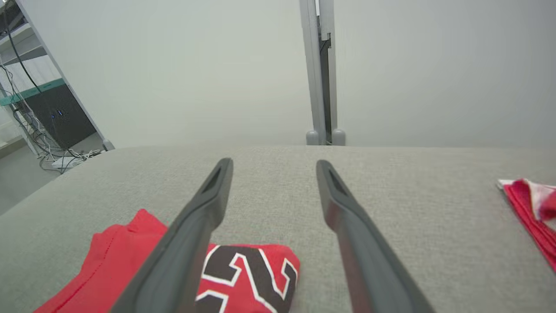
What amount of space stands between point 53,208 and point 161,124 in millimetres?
544

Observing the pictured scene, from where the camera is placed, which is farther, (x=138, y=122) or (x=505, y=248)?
(x=138, y=122)

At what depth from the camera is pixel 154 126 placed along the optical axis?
84.9 cm

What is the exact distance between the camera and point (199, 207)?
0.077m

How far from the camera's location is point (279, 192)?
27.0 cm

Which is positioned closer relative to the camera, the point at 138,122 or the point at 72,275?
the point at 72,275

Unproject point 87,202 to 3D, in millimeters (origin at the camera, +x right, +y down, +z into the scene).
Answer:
(-301, 80, 327)

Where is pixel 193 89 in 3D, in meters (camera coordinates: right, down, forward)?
(-0.276, -0.209, 0.700)

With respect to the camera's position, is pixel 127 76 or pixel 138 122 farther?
pixel 138 122

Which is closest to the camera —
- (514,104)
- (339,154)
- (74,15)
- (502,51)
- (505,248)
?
(505,248)

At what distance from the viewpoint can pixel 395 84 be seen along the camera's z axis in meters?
0.527

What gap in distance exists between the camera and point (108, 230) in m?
0.221

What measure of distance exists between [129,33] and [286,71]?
51.2 cm

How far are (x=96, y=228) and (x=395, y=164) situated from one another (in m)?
0.404

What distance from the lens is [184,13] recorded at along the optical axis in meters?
0.576

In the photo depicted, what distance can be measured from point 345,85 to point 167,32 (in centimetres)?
53.8

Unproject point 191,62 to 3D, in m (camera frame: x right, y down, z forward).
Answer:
(-0.262, -0.276, 0.651)

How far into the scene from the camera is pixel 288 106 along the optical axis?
0.642 m

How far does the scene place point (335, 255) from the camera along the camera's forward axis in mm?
186

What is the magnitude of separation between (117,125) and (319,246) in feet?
3.411

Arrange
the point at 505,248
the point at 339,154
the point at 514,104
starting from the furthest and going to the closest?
the point at 514,104, the point at 339,154, the point at 505,248

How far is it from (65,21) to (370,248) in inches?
42.92

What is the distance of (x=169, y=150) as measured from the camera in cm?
46.9
